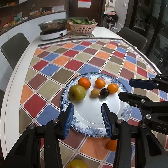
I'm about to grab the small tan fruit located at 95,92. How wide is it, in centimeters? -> 3 cm
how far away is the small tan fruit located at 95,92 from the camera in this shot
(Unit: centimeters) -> 24 cm
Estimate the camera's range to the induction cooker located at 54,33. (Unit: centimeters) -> 50 cm
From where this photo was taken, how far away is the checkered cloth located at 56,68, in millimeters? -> 329 mm
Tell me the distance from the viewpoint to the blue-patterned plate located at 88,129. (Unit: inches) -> 7 in
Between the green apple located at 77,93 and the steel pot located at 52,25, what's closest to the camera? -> the green apple
